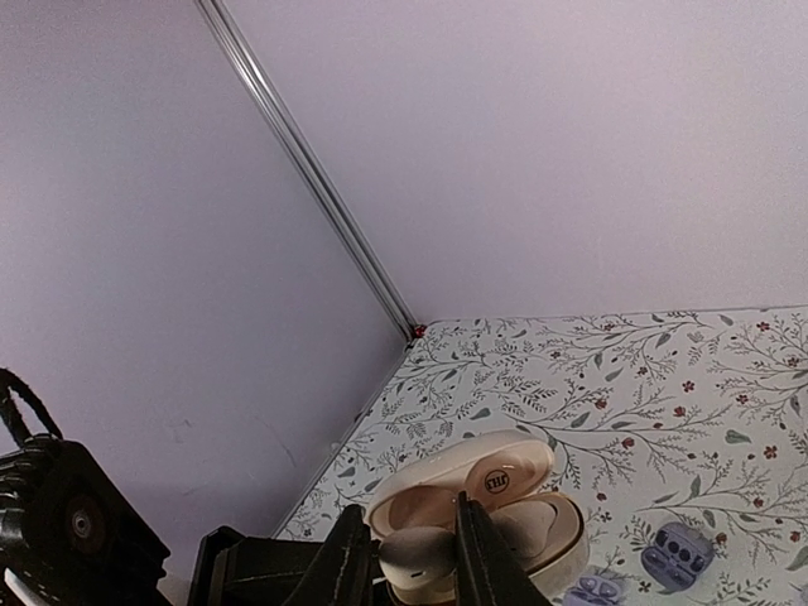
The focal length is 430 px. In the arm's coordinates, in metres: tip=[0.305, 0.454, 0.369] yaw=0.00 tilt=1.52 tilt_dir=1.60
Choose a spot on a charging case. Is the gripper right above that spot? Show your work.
Charging case: at (559, 564)
Where the gripper would land: (414, 523)
Gap right in the image ≈ 0.028 m
Gap up in the image ≈ -0.012 m
Image right, in the arm's axes = (cos(yaw), sin(yaw)) = (cos(0.00), sin(0.00)) = (1.000, 0.000)
Image up, in the arm's axes = (-sin(yaw), cos(yaw)) = (0.000, 1.000)
Move = gap right × image right + gap up × image up = 0.028 × (1.000, 0.000) + (-0.012) × (0.000, 1.000) = (0.028, -0.012) m
New position = tip + move = (0.305, 0.454) + (0.028, -0.012) = (0.333, 0.442) m
Distance to move = √(0.028² + (-0.012)²) = 0.030 m
Lined up (within 0.02 m)? 0.030 ≥ 0.02, so no
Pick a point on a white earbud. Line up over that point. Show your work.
White earbud: at (523, 523)
Where the gripper would land: (414, 523)
Gap right in the image ≈ 0.023 m
Gap up in the image ≈ 0.000 m
Image right, in the arm's axes = (cos(yaw), sin(yaw)) = (cos(0.00), sin(0.00)) = (1.000, 0.000)
Image up, in the arm's axes = (-sin(yaw), cos(yaw)) = (0.000, 1.000)
Move = gap right × image right + gap up × image up = 0.023 × (1.000, 0.000) + 0.000 × (0.000, 1.000) = (0.023, 0.000) m
New position = tip + move = (0.305, 0.454) + (0.023, 0.000) = (0.328, 0.454) m
Distance to move = √(0.023² + 0.000²) = 0.023 m
Lined up before moving (within 0.02 m)? 0.023 ≥ 0.02, so no
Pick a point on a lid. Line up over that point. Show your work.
Lid: at (498, 466)
Where the gripper would land: (414, 523)
Gap right in the image ≈ 0.021 m
Gap up in the image ≈ 0.013 m
Image right, in the arm's axes = (cos(yaw), sin(yaw)) = (cos(0.00), sin(0.00)) = (1.000, 0.000)
Image up, in the arm's axes = (-sin(yaw), cos(yaw)) = (0.000, 1.000)
Move = gap right × image right + gap up × image up = 0.021 × (1.000, 0.000) + 0.013 × (0.000, 1.000) = (0.021, 0.013) m
New position = tip + move = (0.305, 0.454) + (0.021, 0.013) = (0.326, 0.467) m
Distance to move = √(0.021² + 0.013²) = 0.025 m
Lined up before moving (within 0.02 m)? 0.025 ≥ 0.02, so no
